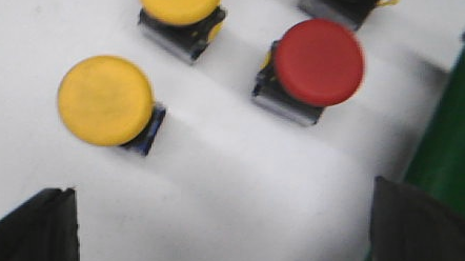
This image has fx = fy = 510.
If the yellow button at (104, 97) is tapped gently on its right side as the camera sees it, so it shifts a bit, are the red button at (318, 55) and the yellow button at (104, 97) closer together or further apart afterwards?
Answer: further apart
With x increasing rightward in the image, would sorting the list [the yellow button at (104, 97), the red button at (318, 55)] by ascending x leave it unchanged?
Answer: yes
Rotating the picture 90 degrees counterclockwise, which would sit farther right, the red button at (318, 55) or the yellow button at (104, 97)?
Answer: the yellow button
